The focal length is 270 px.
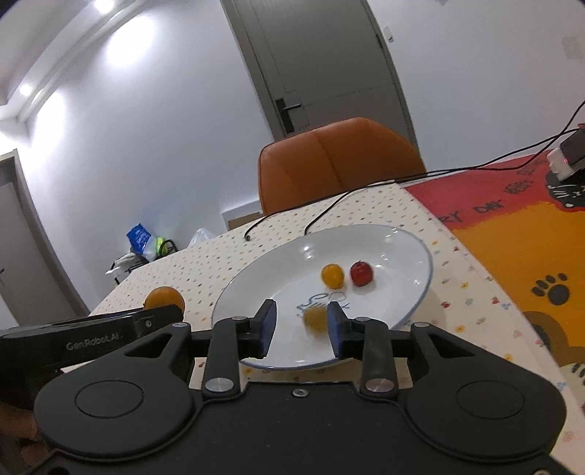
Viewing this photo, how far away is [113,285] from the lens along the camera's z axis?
7.232 feet

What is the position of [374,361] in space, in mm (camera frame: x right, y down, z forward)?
(20, 33, 69)

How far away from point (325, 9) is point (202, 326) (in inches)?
75.02

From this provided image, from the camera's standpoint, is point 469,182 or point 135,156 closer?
point 469,182

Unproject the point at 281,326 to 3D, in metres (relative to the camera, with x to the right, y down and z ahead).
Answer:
(-0.018, 0.081, 0.255)

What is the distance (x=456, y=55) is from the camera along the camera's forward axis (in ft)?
2.483

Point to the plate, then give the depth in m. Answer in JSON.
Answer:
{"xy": [402, 252], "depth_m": 0.255}

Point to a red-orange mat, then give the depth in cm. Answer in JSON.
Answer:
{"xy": [512, 227], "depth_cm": 26.4}

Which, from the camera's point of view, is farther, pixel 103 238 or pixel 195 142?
pixel 103 238

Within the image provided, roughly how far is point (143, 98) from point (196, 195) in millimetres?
865

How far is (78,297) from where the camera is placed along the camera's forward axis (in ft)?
6.814

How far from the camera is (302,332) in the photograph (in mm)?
237

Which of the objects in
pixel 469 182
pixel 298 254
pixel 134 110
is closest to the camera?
pixel 298 254

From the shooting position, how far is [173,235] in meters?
1.961

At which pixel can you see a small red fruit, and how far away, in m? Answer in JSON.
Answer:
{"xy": [361, 273], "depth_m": 0.263}

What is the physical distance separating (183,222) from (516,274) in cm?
203.6

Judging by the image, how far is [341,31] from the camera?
1352 mm

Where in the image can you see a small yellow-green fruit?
(315, 319)

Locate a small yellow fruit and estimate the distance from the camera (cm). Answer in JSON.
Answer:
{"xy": [332, 275], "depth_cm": 27.5}

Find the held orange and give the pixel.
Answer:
(165,298)

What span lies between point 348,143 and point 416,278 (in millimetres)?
620

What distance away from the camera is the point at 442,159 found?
1330 mm

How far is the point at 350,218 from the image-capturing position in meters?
0.450
